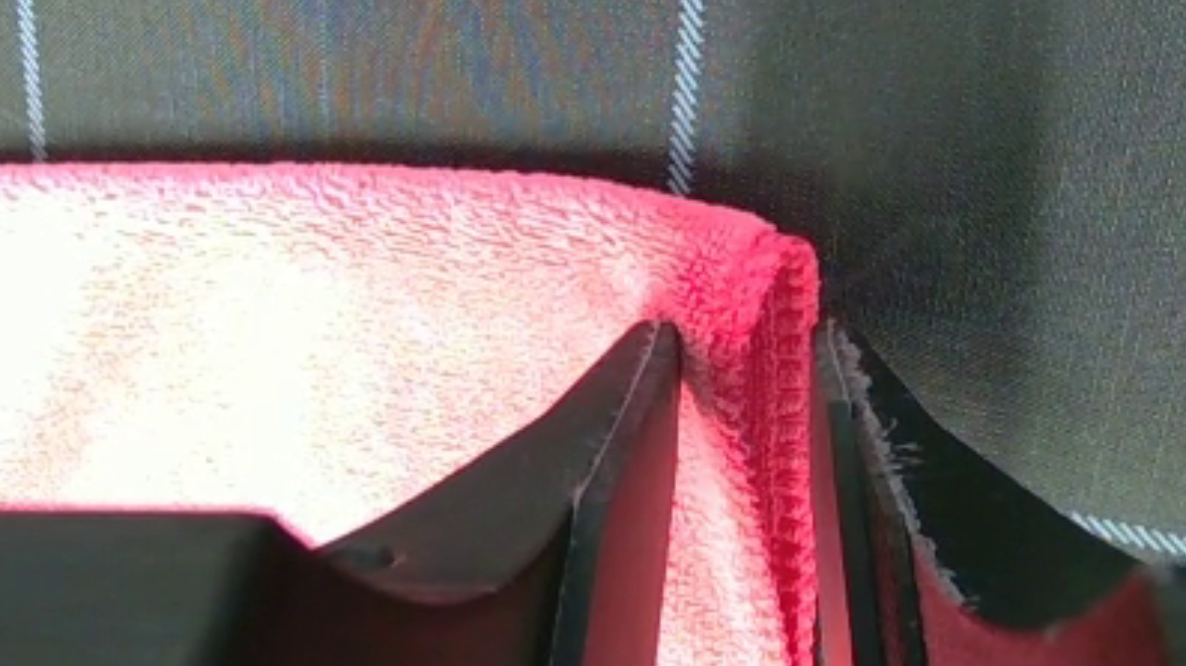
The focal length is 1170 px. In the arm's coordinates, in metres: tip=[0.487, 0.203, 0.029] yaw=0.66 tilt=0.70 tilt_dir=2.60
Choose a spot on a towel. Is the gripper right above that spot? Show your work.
Towel: pixel (294, 344)
Going straight down, the gripper lands at: (738, 351)
Error right in the image ~ -0.068 m
Error up in the image ~ -0.008 m
Image right, in the arm's axes = (cos(yaw), sin(yaw)) = (cos(0.66), sin(0.66)) = (0.790, 0.613)
Image up, in the arm's axes = (-sin(yaw), cos(yaw)) = (-0.613, 0.790)
Move = error right * image right + error up * image up = -0.068 * (0.790, 0.613) + (-0.008) * (-0.613, 0.790) = (-0.049, -0.048) m
New position = tip + move = (0.487, 0.203) + (-0.049, -0.048) = (0.438, 0.155) m
Length of the move = sqrt((-0.049)**2 + (-0.048)**2) = 0.069 m
Lined up (within 0.02 m)? 0.069 >= 0.02, so no
